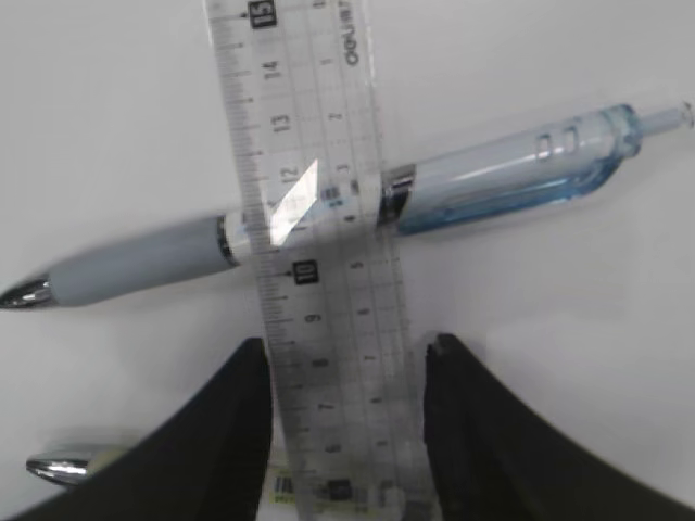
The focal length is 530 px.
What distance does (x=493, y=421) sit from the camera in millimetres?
82

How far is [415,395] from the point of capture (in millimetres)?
119

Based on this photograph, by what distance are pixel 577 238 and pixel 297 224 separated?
0.199 ft

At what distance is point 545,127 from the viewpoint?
10.6 cm

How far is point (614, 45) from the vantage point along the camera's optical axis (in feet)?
0.353

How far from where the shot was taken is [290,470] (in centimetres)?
12.0

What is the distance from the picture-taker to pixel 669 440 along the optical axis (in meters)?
0.124

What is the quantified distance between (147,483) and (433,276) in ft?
0.236

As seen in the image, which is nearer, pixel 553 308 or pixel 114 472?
pixel 114 472

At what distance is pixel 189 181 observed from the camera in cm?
11.7

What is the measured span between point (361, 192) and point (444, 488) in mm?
60

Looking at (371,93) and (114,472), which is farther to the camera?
(371,93)

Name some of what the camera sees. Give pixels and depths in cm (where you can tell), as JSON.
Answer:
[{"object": "short clear plastic ruler", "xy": [317, 250]}, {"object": "blue pen", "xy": [500, 175], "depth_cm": 10.5}]

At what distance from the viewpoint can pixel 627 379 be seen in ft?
0.400

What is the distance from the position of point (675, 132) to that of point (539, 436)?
0.072 metres

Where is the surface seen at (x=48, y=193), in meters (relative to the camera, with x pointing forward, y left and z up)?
(0.120, 0.067, 0.010)

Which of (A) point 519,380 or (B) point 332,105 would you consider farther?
(A) point 519,380

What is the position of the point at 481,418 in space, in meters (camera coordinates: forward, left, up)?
(0.083, -0.021, -0.028)
